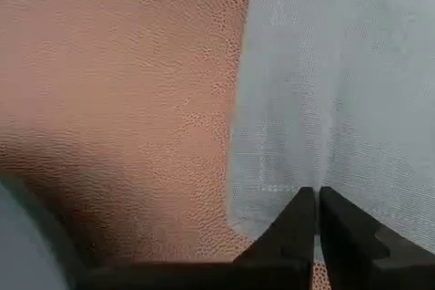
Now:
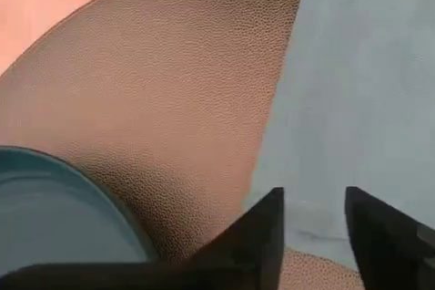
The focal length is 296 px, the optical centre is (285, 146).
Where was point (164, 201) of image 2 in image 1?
[98, 190]
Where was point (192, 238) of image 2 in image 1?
[134, 235]
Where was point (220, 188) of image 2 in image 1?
[167, 174]
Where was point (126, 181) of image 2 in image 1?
[51, 166]
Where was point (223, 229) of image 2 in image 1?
[171, 223]
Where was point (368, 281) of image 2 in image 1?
on the gripper
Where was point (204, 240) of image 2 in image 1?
[148, 237]
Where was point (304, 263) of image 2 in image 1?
hidden
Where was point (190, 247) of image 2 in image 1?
[132, 246]
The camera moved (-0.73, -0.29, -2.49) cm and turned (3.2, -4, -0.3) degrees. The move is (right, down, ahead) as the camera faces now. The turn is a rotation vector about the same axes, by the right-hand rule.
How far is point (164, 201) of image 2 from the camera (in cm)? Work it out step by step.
Same point in image 1: (98, 190)
Lens distortion: small
Corrected for the turn = (98, 190) rotated by (-3.2, 4, 0.3) degrees = (124, 204)
Disparity in x = 124 - 164 = -40 px
Pixels from centre = 124 - 285 = -161 px
Depth = (focal length * move right - pixels from centre * move ahead) / disparity = (296 * (-0.73) - (-161) * (-2.49)) / (-40) = (-216.08 - 400.89) / (-40) = -616.97 / (-40) = 15.4 cm
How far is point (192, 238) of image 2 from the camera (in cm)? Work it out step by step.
Same point in image 1: (134, 235)
Lens distortion: small
Corrected for the turn = (134, 235) rotated by (-3.2, 4, 0.3) degrees = (156, 249)
Disparity in x = 156 - 192 = -36 px
Pixels from centre = 156 - 285 = -129 px
Depth = (focal length * move right - pixels from centre * move ahead) / disparity = (296 * (-0.73) - (-129) * (-2.49)) / (-36) = (-216.08 - 321.21) / (-36) = -537.29 / (-36) = 14.9 cm
